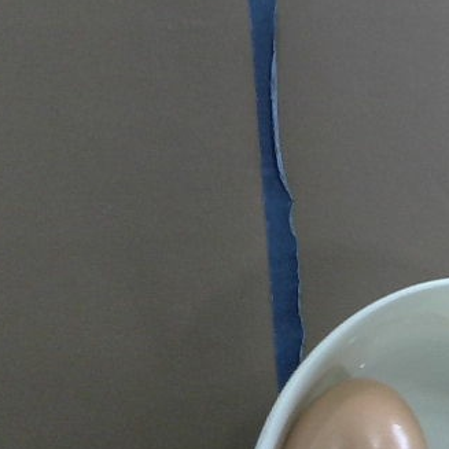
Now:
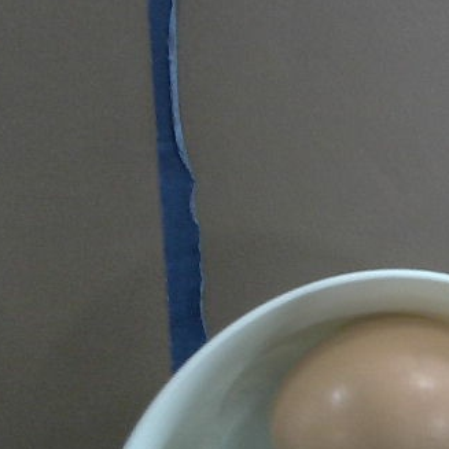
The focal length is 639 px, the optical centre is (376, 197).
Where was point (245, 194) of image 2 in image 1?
[333, 212]
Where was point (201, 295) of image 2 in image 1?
[298, 296]
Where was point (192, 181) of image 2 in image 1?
[291, 201]
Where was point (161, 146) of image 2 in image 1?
[265, 170]
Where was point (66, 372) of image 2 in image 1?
[190, 357]
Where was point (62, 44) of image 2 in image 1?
[183, 84]
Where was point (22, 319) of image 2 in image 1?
[154, 312]
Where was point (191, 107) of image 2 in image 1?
[289, 138]
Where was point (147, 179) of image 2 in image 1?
[254, 198]
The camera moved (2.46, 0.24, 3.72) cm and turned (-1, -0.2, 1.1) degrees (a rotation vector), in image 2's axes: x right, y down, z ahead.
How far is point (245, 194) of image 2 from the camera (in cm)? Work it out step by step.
Match in image 1: (333, 212)
Lens distortion: small
Corrected for the turn = (333, 212) rotated by (1, 0.2, -1.1) degrees = (335, 202)
Disparity in x = 335 - 245 = 90 px
Pixels from centre = 335 - 376 = -41 px
Depth = (focal length × move right - pixels from centre × move ahead) / disparity = (639 × 2.46 - (-41) × 3.72) / 90 = (1571.94 - (-152.52)) / 90 = 1724.46 / 90 = 19.2 cm
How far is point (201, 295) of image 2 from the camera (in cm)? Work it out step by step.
Match in image 1: (298, 296)
Lens distortion: small
Corrected for the turn = (298, 296) rotated by (1, 0.2, -1.1) degrees = (302, 286)
Disparity in x = 302 - 201 = 101 px
Pixels from centre = 302 - 376 = -74 px
Depth = (focal length × move right - pixels from centre × move ahead) / disparity = (639 × 2.46 - (-74) × 3.72) / 101 = (1571.94 - (-275.28)) / 101 = 1847.22 / 101 = 18.3 cm
